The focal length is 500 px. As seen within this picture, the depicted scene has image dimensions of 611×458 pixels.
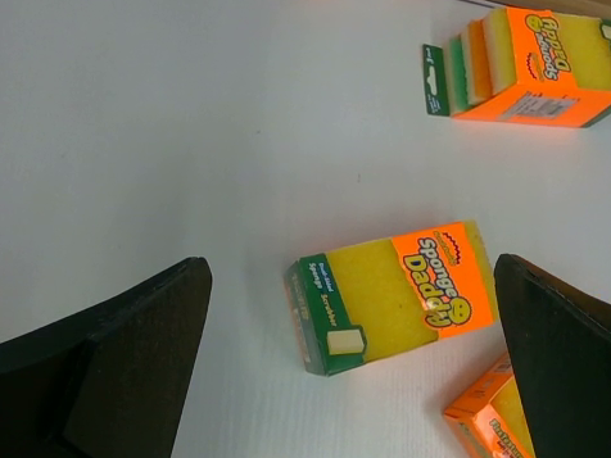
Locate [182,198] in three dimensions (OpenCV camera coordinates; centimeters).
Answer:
(-8.7, -2.2, 36.7)

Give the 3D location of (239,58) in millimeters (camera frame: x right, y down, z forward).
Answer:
(-53, -137, 400)

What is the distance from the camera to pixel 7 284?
0.337m

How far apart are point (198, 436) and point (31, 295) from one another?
0.140m

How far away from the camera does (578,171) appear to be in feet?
1.402

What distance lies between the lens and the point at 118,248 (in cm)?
35.3

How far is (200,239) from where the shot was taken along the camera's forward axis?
0.363m

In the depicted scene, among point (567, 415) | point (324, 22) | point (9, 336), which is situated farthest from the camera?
point (324, 22)

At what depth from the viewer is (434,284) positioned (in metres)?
0.310

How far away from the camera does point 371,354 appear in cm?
29.5

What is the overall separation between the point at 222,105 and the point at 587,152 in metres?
0.325

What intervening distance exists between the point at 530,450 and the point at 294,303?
18.3 cm

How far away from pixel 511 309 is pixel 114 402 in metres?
0.098

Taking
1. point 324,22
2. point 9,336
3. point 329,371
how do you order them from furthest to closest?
1. point 324,22
2. point 9,336
3. point 329,371

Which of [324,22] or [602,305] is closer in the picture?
[602,305]

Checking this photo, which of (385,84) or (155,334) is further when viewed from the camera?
(385,84)

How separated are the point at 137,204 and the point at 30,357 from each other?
29.2 cm

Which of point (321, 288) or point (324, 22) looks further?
point (324, 22)

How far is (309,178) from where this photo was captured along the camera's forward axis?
0.386 metres

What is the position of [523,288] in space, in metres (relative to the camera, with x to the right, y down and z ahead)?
(0.054, 0.015, 0.122)

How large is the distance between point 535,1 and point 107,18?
38.1 centimetres

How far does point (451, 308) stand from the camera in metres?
0.308

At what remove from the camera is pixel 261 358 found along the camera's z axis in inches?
13.78
